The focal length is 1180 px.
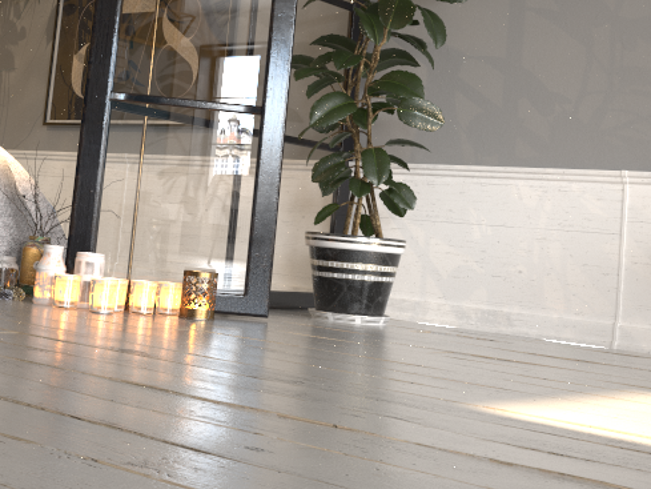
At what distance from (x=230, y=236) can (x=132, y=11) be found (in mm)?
782

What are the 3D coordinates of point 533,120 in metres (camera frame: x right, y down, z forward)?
(0.75, -0.45, 4.27)

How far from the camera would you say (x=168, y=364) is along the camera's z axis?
7.50 ft

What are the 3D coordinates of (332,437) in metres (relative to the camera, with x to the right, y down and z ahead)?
(0.01, 0.25, 1.60)

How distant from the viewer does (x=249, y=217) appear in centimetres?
374

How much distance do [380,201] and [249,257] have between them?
1063 mm

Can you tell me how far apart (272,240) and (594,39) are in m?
1.39

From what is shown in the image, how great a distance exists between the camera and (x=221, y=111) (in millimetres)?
3721

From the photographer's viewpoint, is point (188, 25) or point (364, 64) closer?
point (188, 25)

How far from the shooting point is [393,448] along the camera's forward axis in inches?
61.5

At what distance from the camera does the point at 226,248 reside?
12.2ft

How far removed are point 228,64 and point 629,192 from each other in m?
1.43

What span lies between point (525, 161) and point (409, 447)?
2827 mm

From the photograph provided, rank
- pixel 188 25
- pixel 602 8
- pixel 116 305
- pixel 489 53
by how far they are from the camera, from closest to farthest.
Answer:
pixel 116 305, pixel 188 25, pixel 602 8, pixel 489 53

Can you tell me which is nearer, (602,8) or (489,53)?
(602,8)

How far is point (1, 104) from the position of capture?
20.4ft

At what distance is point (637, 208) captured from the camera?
4.01m

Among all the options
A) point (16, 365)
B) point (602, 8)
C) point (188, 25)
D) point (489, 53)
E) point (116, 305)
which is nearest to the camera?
point (16, 365)

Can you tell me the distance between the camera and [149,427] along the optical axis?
154 cm

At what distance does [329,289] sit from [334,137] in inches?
22.8

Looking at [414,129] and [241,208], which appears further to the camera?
[414,129]

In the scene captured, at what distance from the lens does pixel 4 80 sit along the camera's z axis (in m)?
6.21

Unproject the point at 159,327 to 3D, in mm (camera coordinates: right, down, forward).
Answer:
(-439, 215, 3138)
